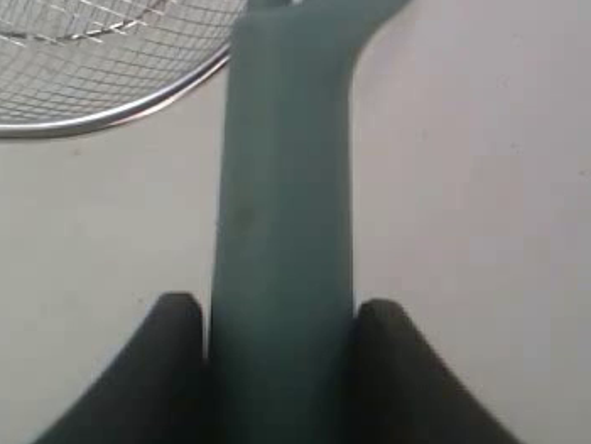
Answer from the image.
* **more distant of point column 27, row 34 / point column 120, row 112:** point column 27, row 34
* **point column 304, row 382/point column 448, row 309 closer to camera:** point column 304, row 382
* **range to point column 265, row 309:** 0.106 meters
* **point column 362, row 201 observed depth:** 0.319 meters
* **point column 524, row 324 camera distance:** 0.317 meters
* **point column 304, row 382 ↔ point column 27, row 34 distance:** 0.262 meters
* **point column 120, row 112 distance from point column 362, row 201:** 0.104 meters
